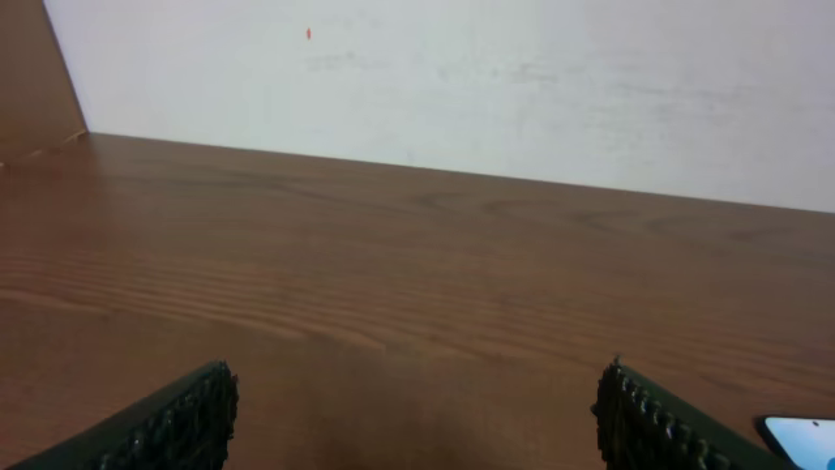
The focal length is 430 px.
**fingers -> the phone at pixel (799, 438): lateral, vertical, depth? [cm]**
Right by 24.4 centimetres / down by 16.4 centimetres / forward by 11.6 centimetres.

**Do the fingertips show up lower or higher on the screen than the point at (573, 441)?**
Higher.

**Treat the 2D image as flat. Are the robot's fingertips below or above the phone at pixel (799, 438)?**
Above.

